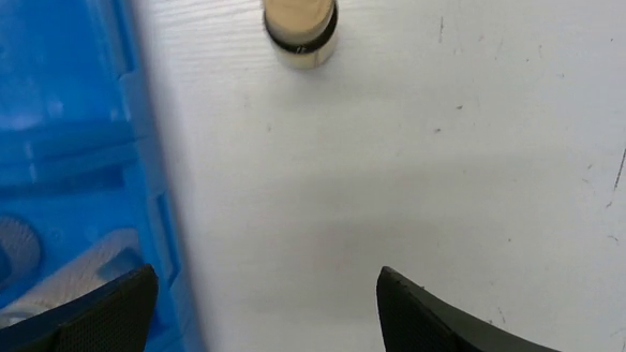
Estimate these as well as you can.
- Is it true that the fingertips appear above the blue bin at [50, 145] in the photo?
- no
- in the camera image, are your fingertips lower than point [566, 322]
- no
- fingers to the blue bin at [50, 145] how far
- 164 mm
